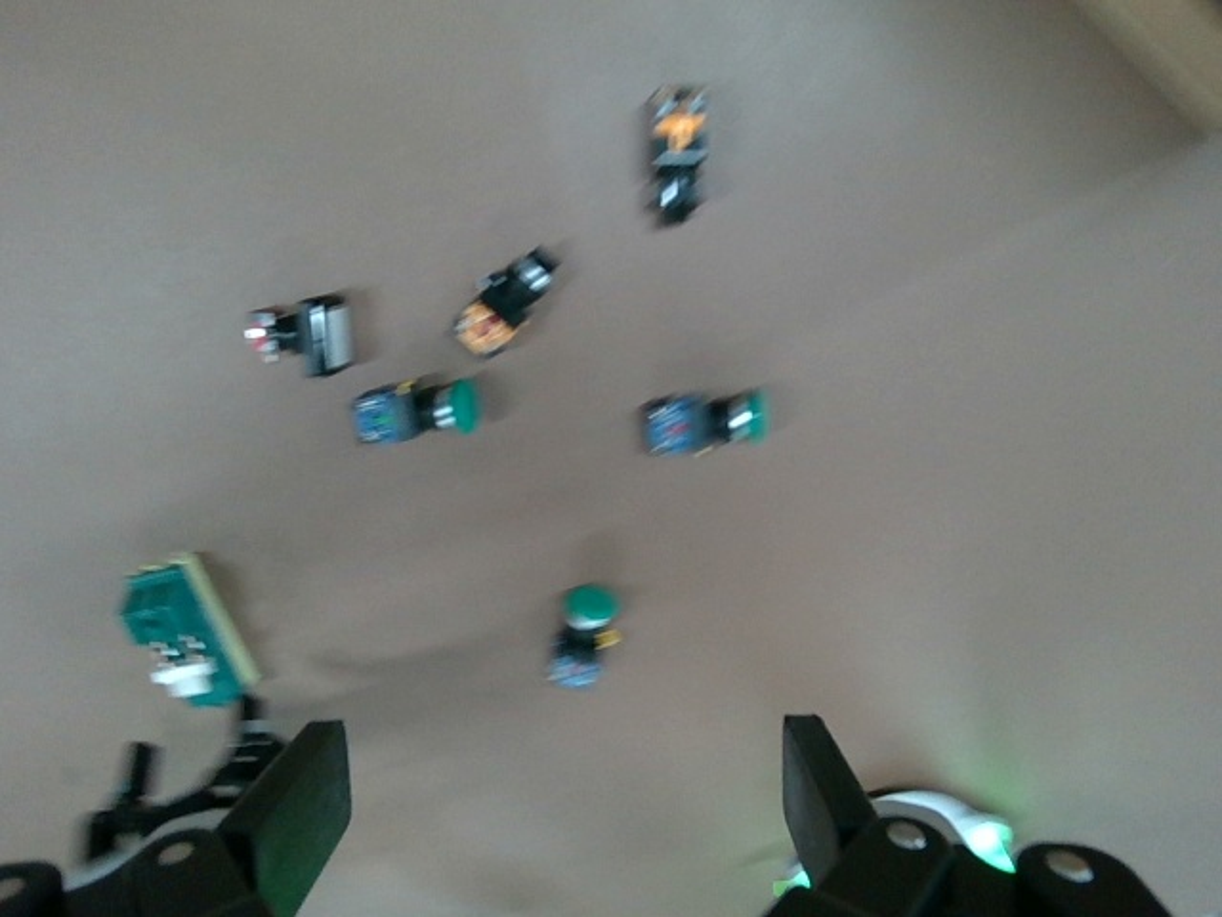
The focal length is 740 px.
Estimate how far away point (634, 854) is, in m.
0.674
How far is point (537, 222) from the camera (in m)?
0.483
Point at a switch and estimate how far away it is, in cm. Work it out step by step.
Location: (186, 629)
Opposite edges: (147, 566), (222, 705)
Apparent size = √((222 − 147)² + (705 − 566)²) = 158 px
Physical size ≈ 12.3 cm
Distance from the camera = focal length × physical size ÷ apparent size = 740 × 12.3 ÷ 158 = 57.6 cm
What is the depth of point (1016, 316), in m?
0.506
